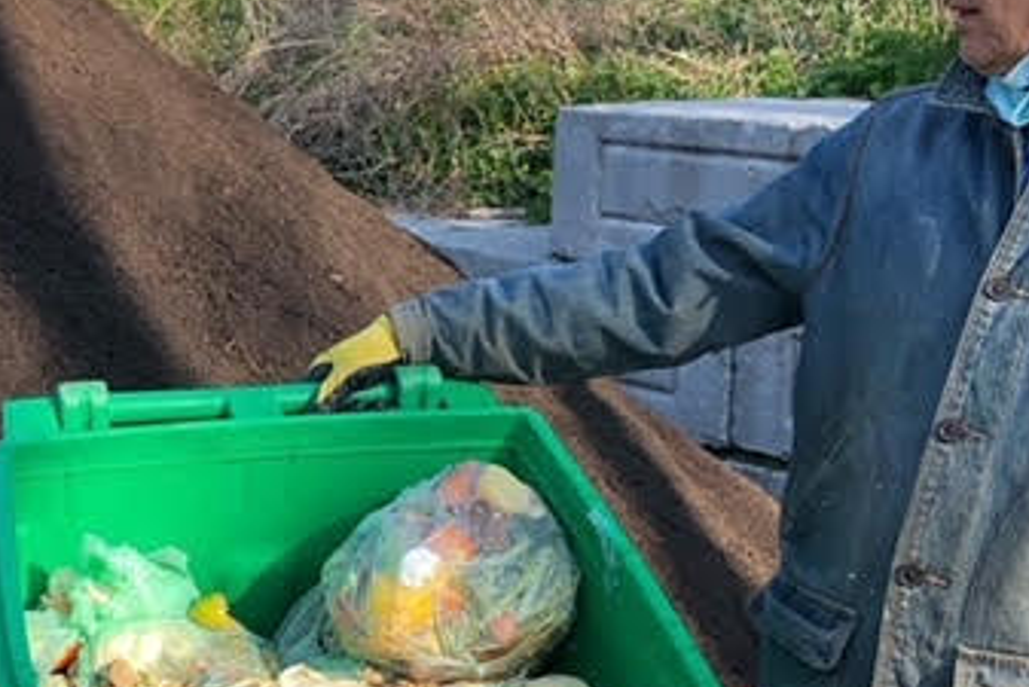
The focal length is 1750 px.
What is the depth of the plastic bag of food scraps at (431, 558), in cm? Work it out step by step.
Edges: (317, 582), (578, 581)
True size ≈ 33.0 cm
Size in the image = √((578 - 317)² + (582 - 581)²) = 261 px
Depth = focal length · true size / size in the image = 1750 · 33.0 / 261 = 221.3 cm
